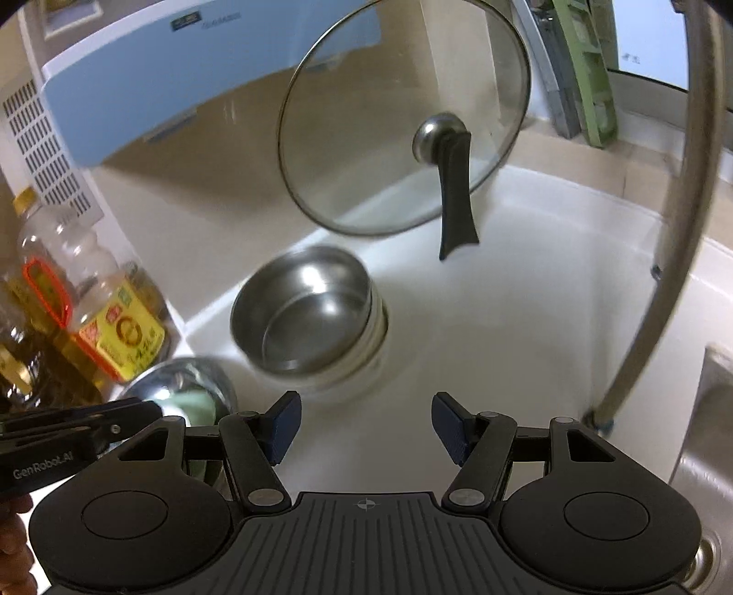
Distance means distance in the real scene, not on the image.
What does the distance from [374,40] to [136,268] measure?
443 millimetres

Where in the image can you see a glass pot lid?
[403,119]

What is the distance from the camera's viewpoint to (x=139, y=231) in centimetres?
27.5

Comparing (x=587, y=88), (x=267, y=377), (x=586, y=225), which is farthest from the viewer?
(x=586, y=225)

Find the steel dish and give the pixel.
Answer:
[183, 380]

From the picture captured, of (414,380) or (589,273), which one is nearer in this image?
(414,380)

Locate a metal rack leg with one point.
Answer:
[660,256]

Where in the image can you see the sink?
[706, 458]

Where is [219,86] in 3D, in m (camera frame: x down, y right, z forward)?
(-0.175, -0.112, 0.203)

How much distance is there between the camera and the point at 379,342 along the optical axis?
0.257m

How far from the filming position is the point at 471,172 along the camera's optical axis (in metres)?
0.470

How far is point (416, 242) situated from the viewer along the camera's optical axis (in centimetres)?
45.7

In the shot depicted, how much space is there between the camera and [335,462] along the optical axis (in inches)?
10.48

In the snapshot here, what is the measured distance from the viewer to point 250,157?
1.046 feet

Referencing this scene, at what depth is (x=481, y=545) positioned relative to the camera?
43 millimetres

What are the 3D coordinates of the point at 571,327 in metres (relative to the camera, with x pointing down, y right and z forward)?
(0.013, 0.206, 0.301)

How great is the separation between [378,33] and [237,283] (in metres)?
0.316

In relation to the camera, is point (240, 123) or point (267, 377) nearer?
point (267, 377)

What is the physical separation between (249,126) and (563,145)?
386 millimetres

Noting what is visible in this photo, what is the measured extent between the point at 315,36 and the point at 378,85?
0.544ft

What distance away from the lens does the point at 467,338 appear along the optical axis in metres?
0.326
